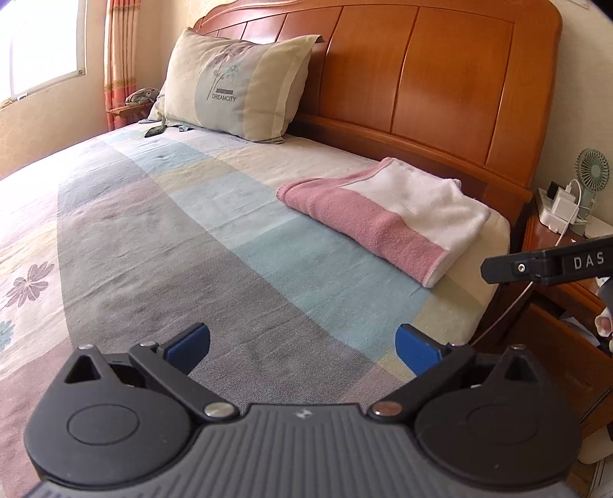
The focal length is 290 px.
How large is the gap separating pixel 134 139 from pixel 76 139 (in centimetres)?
147.7

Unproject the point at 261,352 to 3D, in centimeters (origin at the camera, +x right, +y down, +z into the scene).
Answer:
(-4.2, 9.2, 27.1)

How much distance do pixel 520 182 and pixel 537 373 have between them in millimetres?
620

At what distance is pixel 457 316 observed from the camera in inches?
12.40

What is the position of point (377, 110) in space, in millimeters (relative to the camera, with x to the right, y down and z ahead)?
(202, -406, 689)

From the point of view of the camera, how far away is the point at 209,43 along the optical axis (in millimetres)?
786

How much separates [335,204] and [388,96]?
0.457 metres

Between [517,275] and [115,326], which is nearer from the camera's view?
[517,275]

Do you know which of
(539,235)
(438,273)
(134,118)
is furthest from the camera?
(134,118)

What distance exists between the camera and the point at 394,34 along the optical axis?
22.61 inches

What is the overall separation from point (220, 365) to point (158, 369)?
19.7 centimetres

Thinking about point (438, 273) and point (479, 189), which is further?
point (479, 189)

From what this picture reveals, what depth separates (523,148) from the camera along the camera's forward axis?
0.455 meters

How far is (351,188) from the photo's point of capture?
1.492ft

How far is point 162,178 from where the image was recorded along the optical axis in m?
0.588

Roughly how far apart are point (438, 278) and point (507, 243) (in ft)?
0.834

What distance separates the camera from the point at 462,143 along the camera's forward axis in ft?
1.840

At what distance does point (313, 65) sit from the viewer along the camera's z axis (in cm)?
76.7

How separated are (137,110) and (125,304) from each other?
1813mm

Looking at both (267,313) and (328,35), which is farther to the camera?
(328,35)

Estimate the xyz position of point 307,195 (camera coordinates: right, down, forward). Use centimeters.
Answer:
(0.6, -10.3, 45.6)

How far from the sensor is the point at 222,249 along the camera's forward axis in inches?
15.53

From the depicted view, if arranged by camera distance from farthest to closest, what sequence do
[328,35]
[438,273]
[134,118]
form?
[134,118], [328,35], [438,273]
